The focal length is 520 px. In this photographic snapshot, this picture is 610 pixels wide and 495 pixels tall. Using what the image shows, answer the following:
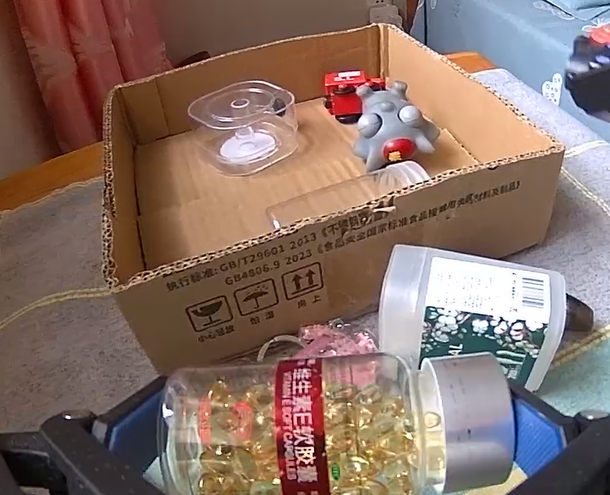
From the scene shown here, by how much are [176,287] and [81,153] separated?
1.024 ft

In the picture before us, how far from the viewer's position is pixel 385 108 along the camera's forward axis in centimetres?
34.1

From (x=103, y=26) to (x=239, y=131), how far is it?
1.464 ft

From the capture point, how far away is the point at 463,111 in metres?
0.361

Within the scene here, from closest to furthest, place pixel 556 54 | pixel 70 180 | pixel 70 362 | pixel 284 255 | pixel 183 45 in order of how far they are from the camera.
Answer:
pixel 284 255
pixel 70 362
pixel 70 180
pixel 556 54
pixel 183 45

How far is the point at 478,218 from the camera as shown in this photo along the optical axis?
0.271 meters

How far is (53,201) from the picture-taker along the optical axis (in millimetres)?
410

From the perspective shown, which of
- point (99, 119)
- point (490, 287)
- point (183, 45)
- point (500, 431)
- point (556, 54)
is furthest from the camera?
point (183, 45)

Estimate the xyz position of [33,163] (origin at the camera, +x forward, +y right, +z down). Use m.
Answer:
(0.662, -0.388, -0.121)

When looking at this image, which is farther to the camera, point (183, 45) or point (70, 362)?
point (183, 45)

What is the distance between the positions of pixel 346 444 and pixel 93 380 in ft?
0.683

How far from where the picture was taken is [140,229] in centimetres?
34.0

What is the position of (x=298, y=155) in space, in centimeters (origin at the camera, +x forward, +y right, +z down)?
(39.7, -0.5, -7.1)

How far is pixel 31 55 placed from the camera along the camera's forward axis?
2.118 feet

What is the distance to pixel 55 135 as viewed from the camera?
0.779m

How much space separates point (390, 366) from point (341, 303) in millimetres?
146

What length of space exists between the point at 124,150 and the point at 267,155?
0.360 feet

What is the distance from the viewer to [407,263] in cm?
23.2

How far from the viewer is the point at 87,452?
8.0 centimetres

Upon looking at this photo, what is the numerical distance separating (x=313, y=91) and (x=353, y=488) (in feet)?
1.317

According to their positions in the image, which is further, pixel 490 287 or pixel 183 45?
pixel 183 45

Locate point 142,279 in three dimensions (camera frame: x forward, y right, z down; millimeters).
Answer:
(220, -72, 14)
